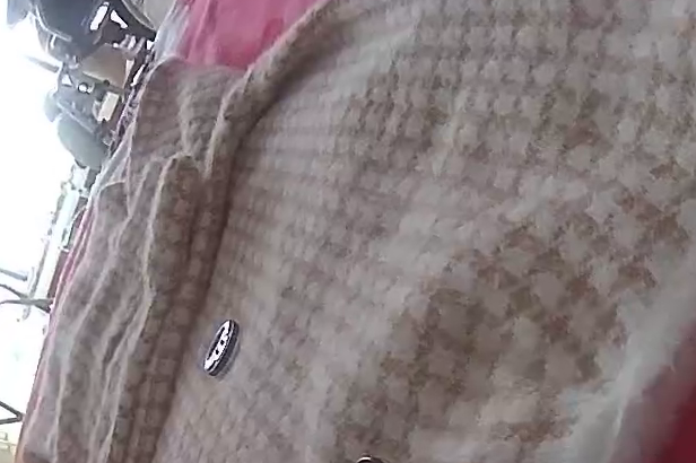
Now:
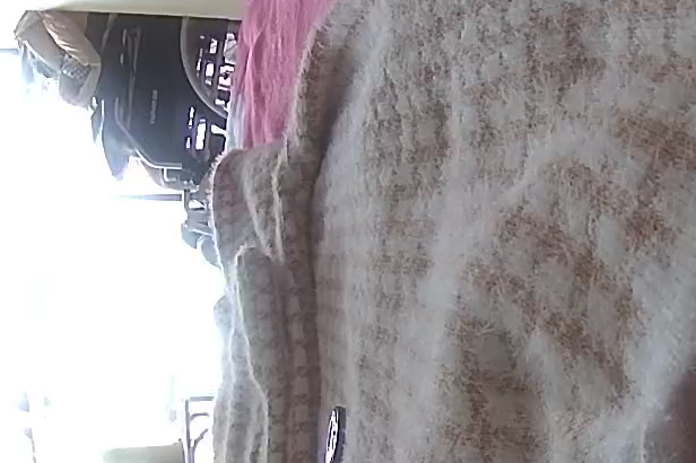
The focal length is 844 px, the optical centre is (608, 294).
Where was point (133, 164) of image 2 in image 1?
[28, 21]
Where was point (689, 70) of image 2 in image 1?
[684, 177]
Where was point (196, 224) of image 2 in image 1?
[61, 99]
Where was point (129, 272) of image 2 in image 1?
out of view
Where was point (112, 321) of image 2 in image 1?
out of view
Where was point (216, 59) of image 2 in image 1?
out of view
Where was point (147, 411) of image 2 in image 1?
out of view
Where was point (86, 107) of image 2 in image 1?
out of view
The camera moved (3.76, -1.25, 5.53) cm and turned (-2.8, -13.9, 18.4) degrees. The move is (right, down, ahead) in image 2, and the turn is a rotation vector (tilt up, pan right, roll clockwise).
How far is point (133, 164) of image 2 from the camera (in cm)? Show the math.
Same point in image 1: (28, 21)
Lens distortion: too large to triangulate
Depth by eye ≈ 190.1 cm
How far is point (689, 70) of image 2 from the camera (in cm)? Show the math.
Same point in image 1: (684, 177)
Lens distortion: small
Corrected for the turn = (684, 177) rotated by (2.8, 13.9, -18.4) degrees = (846, 76)
Parallax in x = 846 - 689 = 157 px
Pixels from centre = 846 - 608 = 238 px
Depth = (focal length × move right - pixels from centre × move ahead) / parallax = (844 × 3.76 - 238 × 5.53) / 157 = (3173.44 - 1316.14) / 157 = 1857.3 / 157 = 11.8 cm
